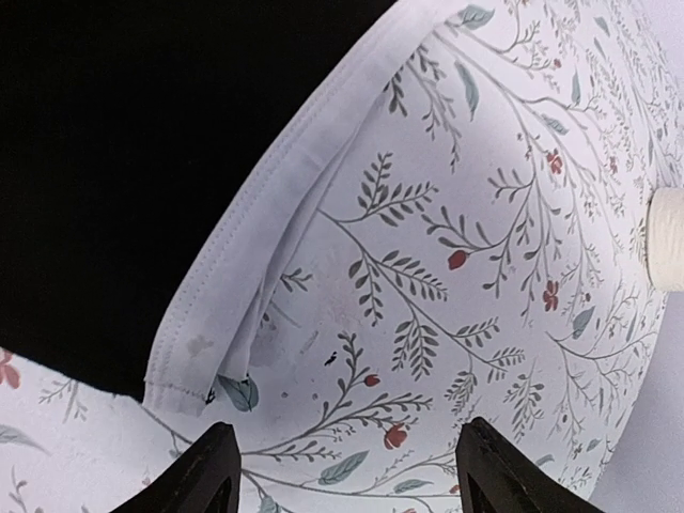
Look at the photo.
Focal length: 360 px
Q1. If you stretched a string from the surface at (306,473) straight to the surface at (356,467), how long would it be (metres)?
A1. That's roughly 0.022 m.

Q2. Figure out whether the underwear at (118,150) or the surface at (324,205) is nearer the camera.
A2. That's the underwear at (118,150).

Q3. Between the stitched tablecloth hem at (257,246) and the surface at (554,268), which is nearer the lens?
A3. The stitched tablecloth hem at (257,246), I think.

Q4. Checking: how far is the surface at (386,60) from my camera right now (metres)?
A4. It's 0.118 m away.

